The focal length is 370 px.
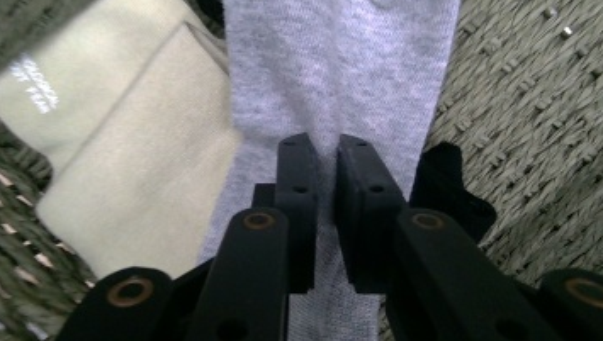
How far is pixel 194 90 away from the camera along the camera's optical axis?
0.108 m

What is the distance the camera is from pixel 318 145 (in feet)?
0.348

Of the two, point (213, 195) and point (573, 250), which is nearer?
point (213, 195)

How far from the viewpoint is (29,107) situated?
0.124 meters

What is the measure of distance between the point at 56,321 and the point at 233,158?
70mm

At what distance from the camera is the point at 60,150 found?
12.7cm

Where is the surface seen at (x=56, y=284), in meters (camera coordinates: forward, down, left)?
(0.115, 0.036, 0.077)

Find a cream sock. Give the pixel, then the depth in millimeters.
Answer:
(119,158), 112 millimeters

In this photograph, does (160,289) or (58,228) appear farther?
(58,228)

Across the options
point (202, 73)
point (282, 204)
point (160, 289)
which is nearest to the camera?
point (160, 289)

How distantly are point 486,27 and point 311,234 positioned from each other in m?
0.108

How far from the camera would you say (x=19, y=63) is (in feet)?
0.405

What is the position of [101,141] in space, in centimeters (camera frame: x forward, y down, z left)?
(11.3, -0.9, 6.2)

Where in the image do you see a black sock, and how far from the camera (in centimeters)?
(450, 192), 11.7 centimeters

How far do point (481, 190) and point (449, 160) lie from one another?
32 millimetres

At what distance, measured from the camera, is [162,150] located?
0.112 metres

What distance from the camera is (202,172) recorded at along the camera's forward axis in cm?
11.6

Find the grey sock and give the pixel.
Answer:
(337, 56)

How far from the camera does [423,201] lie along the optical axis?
0.119 meters

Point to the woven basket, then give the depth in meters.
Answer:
[549, 90], 0.139 meters

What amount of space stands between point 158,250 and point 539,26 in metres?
0.156
